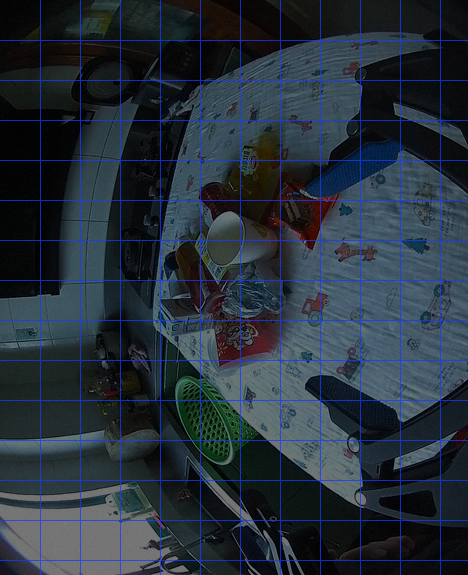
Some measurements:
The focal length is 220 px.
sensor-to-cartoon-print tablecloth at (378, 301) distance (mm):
216
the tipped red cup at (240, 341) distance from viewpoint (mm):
296
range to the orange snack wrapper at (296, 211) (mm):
249
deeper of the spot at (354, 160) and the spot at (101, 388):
spot at (101, 388)
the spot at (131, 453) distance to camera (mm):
803
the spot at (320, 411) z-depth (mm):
270
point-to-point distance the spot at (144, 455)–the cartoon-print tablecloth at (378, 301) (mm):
1336
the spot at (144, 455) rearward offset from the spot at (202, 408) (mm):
254
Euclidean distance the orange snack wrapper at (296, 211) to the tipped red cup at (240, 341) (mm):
183
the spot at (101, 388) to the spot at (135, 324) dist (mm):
384
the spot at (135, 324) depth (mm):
937
